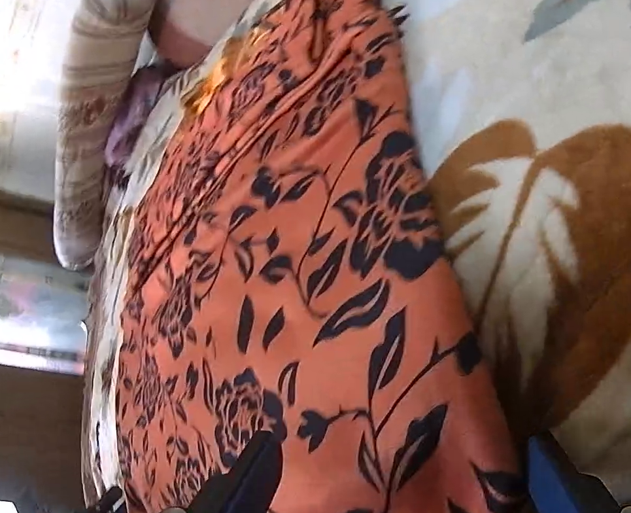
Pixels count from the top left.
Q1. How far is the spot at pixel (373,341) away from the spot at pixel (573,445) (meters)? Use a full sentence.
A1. The 3D distance between the spot at pixel (373,341) and the spot at pixel (573,445) comes to 0.078 m.

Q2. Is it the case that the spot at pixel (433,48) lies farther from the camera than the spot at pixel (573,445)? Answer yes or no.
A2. Yes

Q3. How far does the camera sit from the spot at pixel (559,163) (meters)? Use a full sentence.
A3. From where the picture was taken, the spot at pixel (559,163) is about 0.104 m away.

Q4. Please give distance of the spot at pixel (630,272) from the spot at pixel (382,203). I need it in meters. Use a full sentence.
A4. From the spot at pixel (630,272) to the spot at pixel (382,203) it is 0.097 m.

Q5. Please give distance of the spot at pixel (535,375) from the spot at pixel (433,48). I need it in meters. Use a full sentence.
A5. The real-world distance between the spot at pixel (535,375) and the spot at pixel (433,48) is approximately 0.159 m.

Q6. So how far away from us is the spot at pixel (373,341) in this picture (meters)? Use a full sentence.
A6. Relative to the camera, the spot at pixel (373,341) sits at a depth of 0.141 m.

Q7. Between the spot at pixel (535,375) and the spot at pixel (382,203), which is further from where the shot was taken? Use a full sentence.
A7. When the spot at pixel (382,203) and the spot at pixel (535,375) are compared by camera distance, the farther is the spot at pixel (382,203).

